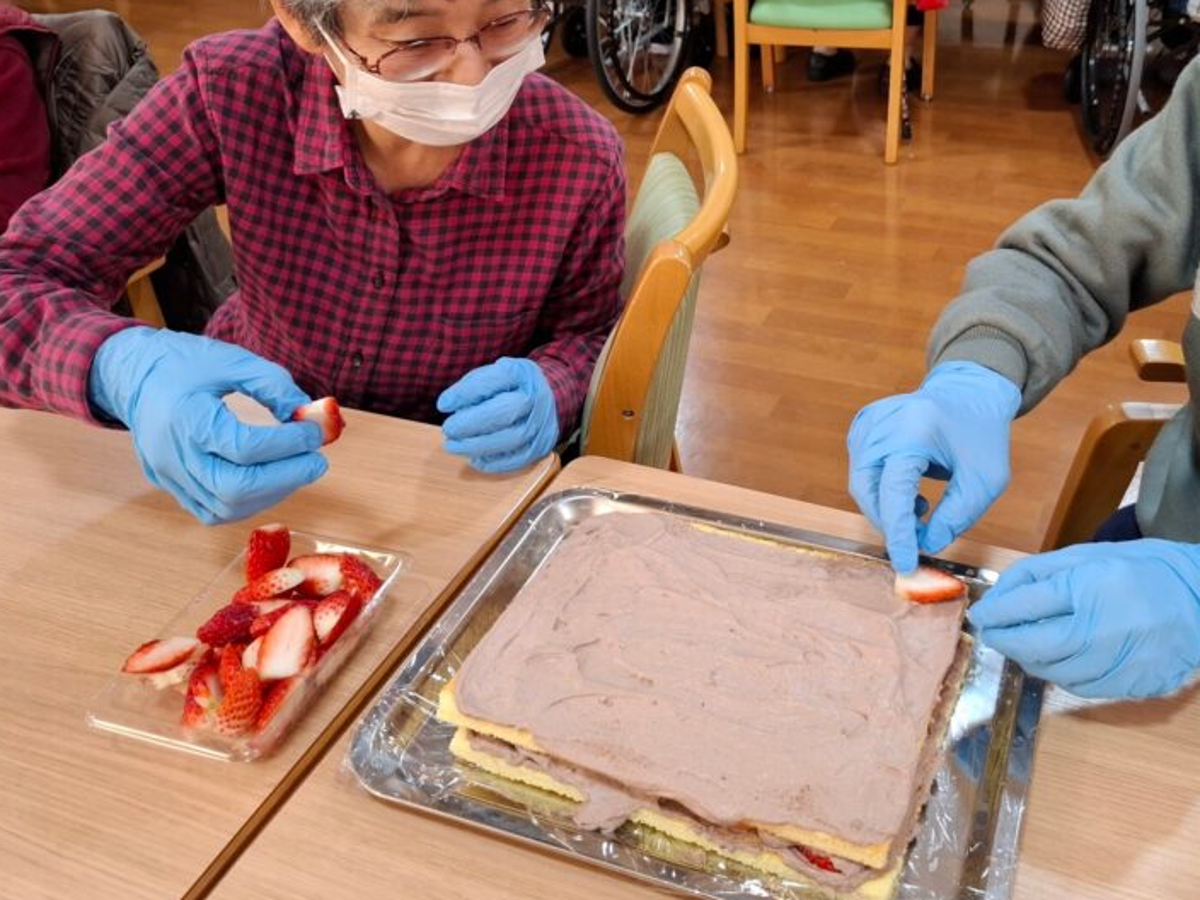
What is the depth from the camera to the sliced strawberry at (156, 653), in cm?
76.4
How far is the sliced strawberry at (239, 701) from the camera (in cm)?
72.4
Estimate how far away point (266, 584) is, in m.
0.819
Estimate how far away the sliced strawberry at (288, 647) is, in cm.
76.2
